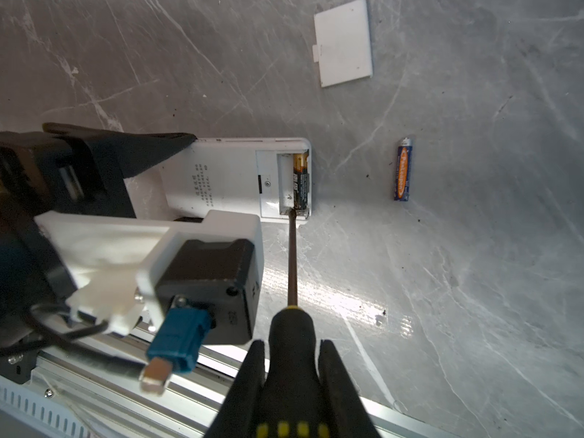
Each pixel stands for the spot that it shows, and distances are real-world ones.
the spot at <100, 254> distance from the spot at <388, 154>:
18.7 cm.
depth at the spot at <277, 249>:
21.4 cm.
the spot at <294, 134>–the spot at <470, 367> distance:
22.2 cm.
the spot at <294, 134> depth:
19.9 cm.
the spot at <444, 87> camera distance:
17.5 cm.
